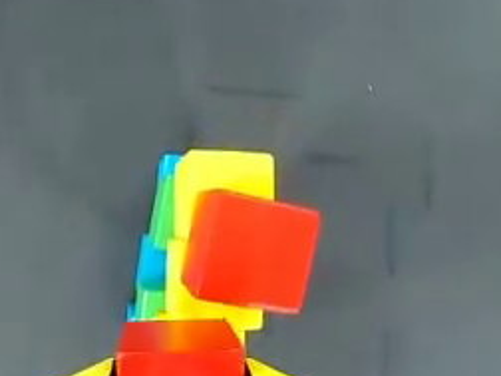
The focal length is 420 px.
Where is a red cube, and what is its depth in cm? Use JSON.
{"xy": [251, 245], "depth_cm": 10.8}
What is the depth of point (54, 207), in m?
0.213
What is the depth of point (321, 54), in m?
0.238
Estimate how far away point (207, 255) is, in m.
0.107
